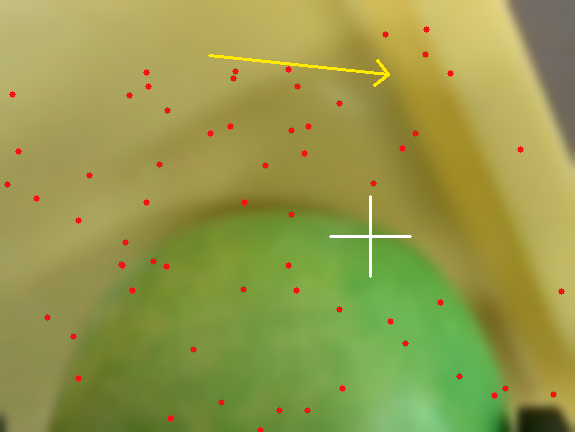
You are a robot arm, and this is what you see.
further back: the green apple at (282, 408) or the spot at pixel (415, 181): the spot at pixel (415, 181)
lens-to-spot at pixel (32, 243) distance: 190 mm
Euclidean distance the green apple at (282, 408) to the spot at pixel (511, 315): 71 mm
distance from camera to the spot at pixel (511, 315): 185 mm
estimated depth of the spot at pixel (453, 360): 145 mm
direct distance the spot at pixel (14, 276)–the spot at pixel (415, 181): 90 mm
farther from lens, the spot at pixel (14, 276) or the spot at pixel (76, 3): the spot at pixel (14, 276)
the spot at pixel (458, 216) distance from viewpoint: 180 mm
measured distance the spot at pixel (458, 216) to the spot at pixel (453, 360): 43 mm
